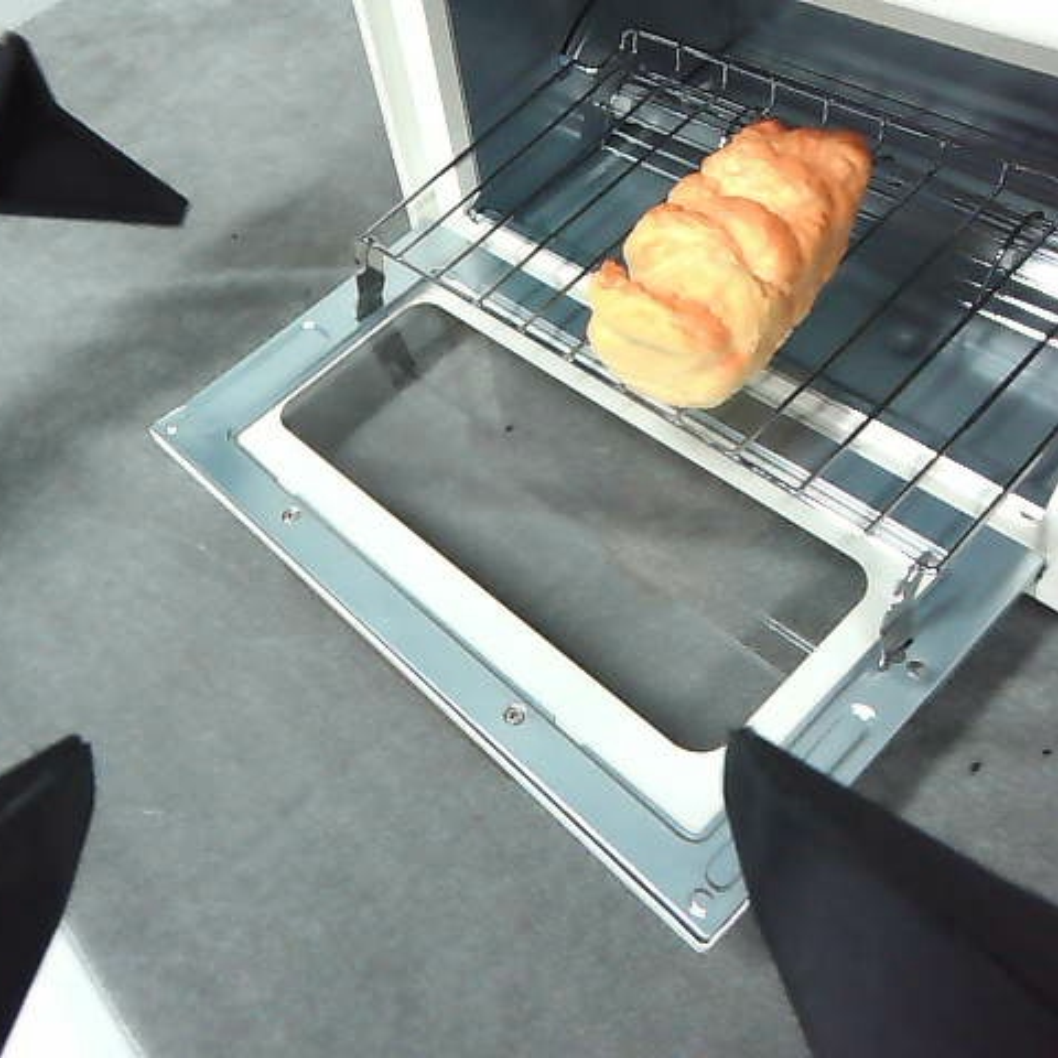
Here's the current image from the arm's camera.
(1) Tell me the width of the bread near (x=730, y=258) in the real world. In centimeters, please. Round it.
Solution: Approximately 6 centimeters
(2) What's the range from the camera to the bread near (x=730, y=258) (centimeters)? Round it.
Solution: Approximately 29 centimeters
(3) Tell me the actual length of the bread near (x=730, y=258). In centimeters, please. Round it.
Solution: Approximately 10 centimeters
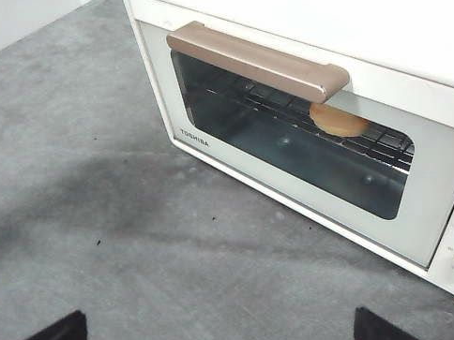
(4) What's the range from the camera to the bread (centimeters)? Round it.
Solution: Approximately 33 centimeters
